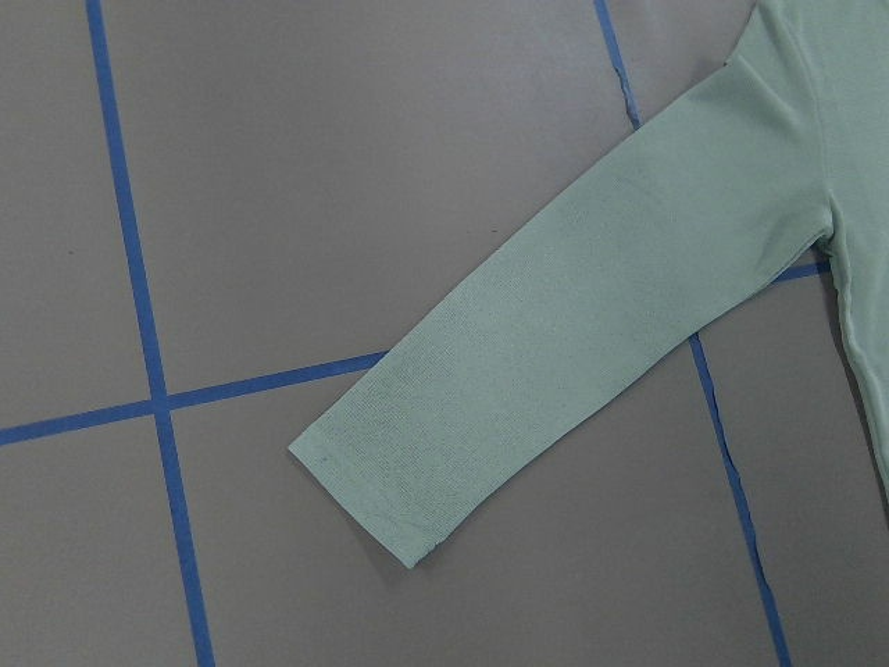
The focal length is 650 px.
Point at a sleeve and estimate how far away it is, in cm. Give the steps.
Location: (704, 202)
Opposite edges: (528, 221), (657, 361)
Apparent size = sqrt((657 - 528)**2 + (361 - 221)**2) = 190 px
Real size ~ 14.9 cm
Distance = focal length * real size / apparent size = 650 * 14.9 / 190 = 51.0 cm
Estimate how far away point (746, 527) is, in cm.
49.7
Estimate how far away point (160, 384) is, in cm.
43.2
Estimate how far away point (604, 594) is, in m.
0.467
